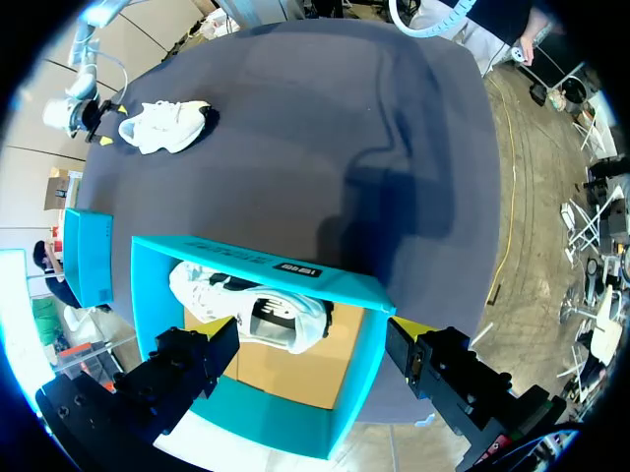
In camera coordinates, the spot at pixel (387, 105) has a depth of 30.3 centimeters.
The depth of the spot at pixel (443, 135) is 28.7 centimeters.
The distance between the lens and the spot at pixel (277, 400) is 32.6 centimeters.
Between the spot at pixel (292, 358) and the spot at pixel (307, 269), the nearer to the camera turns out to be the spot at pixel (307, 269).
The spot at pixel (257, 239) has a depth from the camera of 34.4 centimeters.
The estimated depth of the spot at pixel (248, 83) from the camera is 34.8 centimeters.
